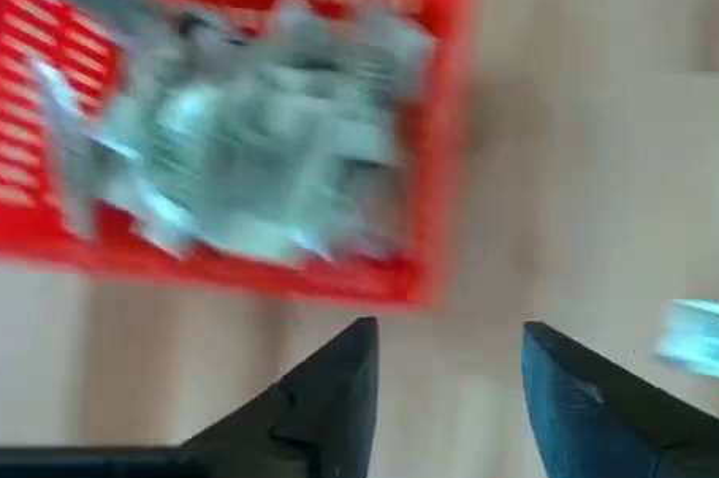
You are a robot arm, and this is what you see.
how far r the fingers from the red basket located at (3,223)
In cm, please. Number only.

15.1

